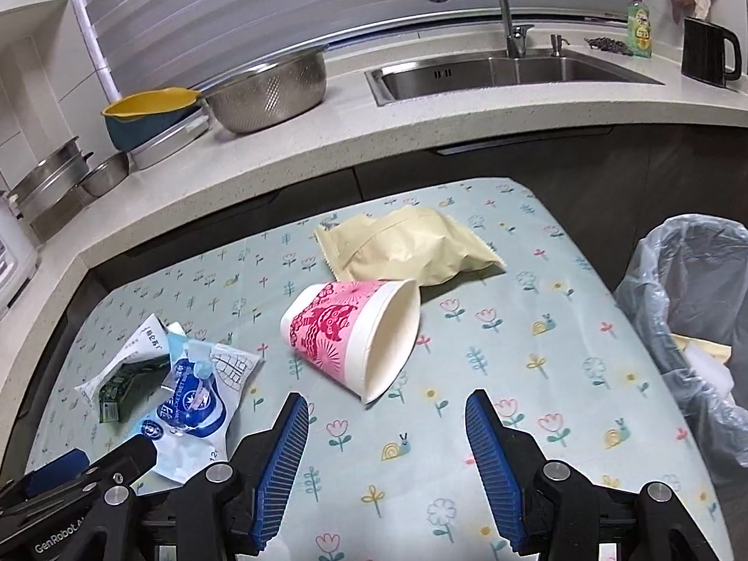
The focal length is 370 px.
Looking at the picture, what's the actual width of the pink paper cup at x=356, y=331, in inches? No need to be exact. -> 4 inches
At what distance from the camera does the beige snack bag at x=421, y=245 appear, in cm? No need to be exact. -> 27 centimeters
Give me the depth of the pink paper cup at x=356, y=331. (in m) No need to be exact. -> 0.23 meters
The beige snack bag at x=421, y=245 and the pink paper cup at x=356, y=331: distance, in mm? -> 88 millimeters
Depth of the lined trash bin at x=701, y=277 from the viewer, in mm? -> 306 millimeters
